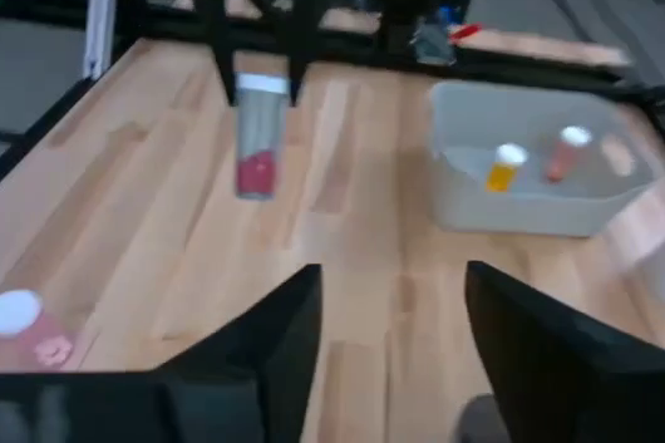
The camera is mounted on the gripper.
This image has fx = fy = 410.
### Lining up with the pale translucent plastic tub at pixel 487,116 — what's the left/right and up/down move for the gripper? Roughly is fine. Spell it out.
twelve centimetres to the right, then zero centimetres up

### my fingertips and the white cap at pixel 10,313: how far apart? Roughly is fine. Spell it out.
twenty-five centimetres

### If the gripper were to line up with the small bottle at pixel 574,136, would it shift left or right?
right

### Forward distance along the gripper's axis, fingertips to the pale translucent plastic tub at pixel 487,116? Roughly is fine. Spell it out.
thirty-six centimetres

